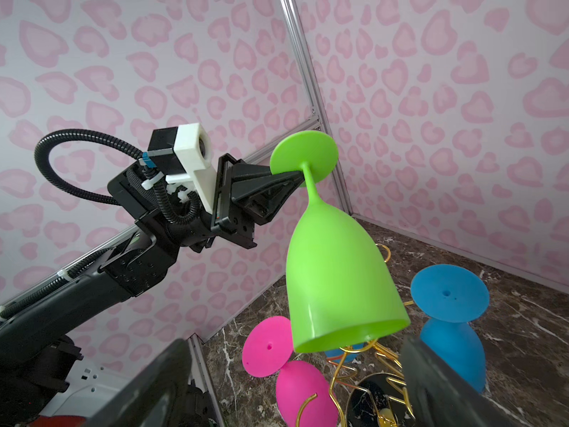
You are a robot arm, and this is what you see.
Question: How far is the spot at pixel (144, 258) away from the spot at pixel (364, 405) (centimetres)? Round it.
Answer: That's roughly 47 centimetres.

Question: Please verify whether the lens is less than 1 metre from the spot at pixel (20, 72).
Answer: Yes.

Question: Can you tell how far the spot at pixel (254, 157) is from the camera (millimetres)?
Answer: 756 millimetres, roughly.

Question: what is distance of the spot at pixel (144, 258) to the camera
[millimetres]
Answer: Maybe 303 millimetres.

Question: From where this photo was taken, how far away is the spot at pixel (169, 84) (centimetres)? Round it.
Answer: It's 63 centimetres away.

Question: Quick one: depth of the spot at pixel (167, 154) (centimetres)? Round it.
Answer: Close to 21 centimetres.

